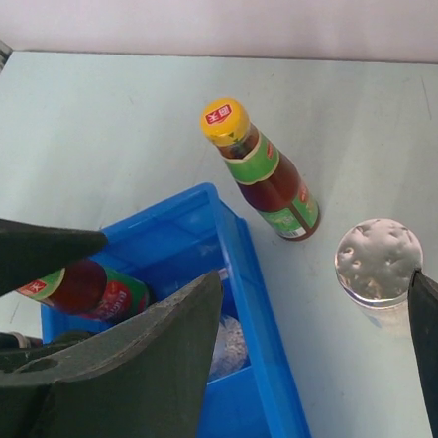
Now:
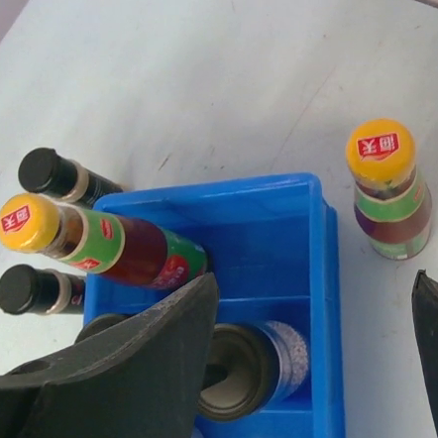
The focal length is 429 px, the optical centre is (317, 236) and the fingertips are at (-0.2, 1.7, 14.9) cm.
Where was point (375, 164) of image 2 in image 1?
[219, 125]
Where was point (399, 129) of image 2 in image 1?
[231, 100]
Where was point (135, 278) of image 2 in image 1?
[82, 303]
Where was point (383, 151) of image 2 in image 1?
[222, 116]
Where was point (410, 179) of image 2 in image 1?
[253, 135]
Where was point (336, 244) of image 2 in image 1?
[251, 244]
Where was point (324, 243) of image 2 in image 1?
[238, 242]
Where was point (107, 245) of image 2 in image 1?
[51, 273]
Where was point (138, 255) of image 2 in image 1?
[78, 277]
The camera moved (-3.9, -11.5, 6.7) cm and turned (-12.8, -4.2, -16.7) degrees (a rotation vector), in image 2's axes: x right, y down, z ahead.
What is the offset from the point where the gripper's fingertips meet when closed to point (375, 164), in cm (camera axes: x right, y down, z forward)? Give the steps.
In image 1: (219, 125)
Lens distortion: small
Corrected for the turn = (219, 125) rotated by (12.8, 4.2, 16.7) degrees = (297, -4)
Shift in y = -4 - 164 = -168 px
Pixels from centre = -4 - 236 = -240 px
Depth = (focal length * move down - pixels from centre * move ahead) / shift = (429 * (-11.5) - (-240) * 6.7) / (-168) = (-4933.5 - (-1608)) / (-168) = -3325.5 / (-168) = 19.8 cm
Right of the camera = (x - centre x) * depth / focal length = (375 - 317) * 19.8 / 429 = 2.7 cm
Down from the camera = (y - centre y) * depth / focal length = (164 - 236) * 19.8 / 429 = -3.3 cm
From the fingertips = (right, down, depth) - fingertips = (2.7, -3.3, 19.8) - (-0.2, 1.7, 14.9) = (2.9, -5.0, 4.9) cm
Is that point where the fingertips would close? no
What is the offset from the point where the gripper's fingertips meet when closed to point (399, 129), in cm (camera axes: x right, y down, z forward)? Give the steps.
In image 1: (231, 100)
Lens distortion: small
Corrected for the turn = (231, 100) rotated by (12.8, 4.2, 16.7) degrees = (317, -30)
Shift in y = -30 - 129 = -159 px
Pixels from centre = -30 - 236 = -266 px
Depth = (focal length * move down - pixels from centre * move ahead) / shift = (429 * (-11.5) - (-266) * 6.7) / (-159) = (-4933.5 - (-1782.2)) / (-159) = -3151.3 / (-159) = 19.8 cm
Right of the camera = (x - centre x) * depth / focal length = (399 - 317) * 19.8 / 429 = 3.8 cm
Down from the camera = (y - centre y) * depth / focal length = (129 - 236) * 19.8 / 429 = -4.9 cm
From the fingertips = (right, down, depth) - fingertips = (3.8, -4.9, 19.8) - (-0.2, 1.7, 14.9) = (4.0, -6.6, 4.9) cm
Is that point where the fingertips would close? no
